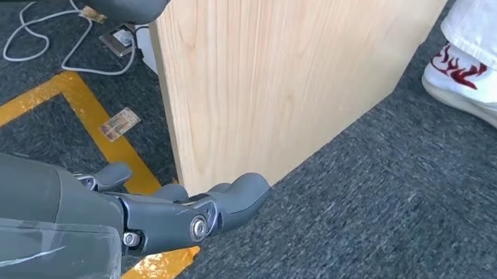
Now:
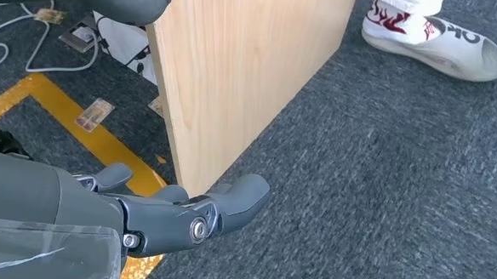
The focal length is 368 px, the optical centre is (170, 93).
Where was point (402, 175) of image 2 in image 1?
[441, 254]
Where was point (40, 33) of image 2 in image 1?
[82, 30]
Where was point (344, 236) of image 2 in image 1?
out of view
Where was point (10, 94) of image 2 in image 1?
[43, 89]
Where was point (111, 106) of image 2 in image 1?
[137, 118]
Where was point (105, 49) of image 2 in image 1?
[140, 59]
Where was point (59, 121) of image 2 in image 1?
[83, 124]
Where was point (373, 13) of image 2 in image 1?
[440, 60]
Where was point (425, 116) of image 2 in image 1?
[481, 190]
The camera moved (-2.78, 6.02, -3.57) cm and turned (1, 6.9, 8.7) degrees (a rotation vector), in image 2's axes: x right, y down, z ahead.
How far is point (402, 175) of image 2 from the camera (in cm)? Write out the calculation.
Same point in image 1: (441, 254)
Lens distortion: small
With the camera's turn undone = (441, 254) rotated by (-1, -6.9, -8.7) degrees = (399, 212)
Parallax in y = 212 − 175 = 37 px
Pixels from centre = 212 − 93 = 119 px
Depth = (focal length × move down − pixels from centre × move ahead) / parallax = (368 × 6.02 − 119 × (-3.57)) / 37 = (2215.36 − (-424.83)) / 37 = 2640.19 / 37 = 71.4 cm
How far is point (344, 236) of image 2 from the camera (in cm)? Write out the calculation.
Same point in image 1: out of view, so can't triangulate
Depth ≈ 65.7 cm
